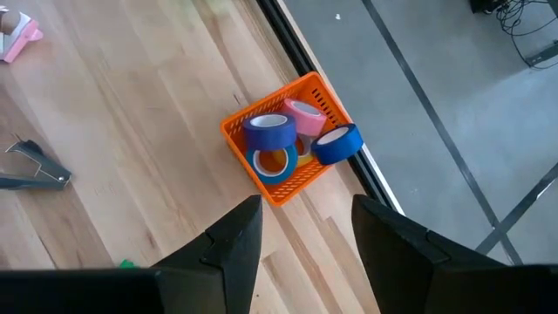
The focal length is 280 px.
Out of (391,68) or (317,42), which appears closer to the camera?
(317,42)

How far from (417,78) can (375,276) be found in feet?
6.395

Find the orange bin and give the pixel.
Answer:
[261,188]

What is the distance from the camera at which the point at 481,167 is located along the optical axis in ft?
5.897

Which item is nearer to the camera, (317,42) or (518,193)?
(317,42)

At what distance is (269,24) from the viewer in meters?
0.430

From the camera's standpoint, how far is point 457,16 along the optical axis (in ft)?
6.853

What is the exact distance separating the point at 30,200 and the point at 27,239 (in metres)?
0.038

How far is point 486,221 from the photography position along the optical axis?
1.701 m

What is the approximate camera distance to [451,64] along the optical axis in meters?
1.934

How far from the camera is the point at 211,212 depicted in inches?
13.30

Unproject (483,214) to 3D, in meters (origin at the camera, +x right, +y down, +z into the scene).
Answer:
(1.211, 0.346, 1.703)

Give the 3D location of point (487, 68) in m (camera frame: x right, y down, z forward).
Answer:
(1.508, -0.657, 2.074)

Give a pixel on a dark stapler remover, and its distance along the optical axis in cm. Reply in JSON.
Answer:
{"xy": [54, 170], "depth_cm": 27.9}

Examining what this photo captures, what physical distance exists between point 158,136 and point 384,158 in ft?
4.533

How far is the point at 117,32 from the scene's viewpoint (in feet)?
1.136

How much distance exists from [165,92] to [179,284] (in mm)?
352

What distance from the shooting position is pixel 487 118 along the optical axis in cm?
194.2
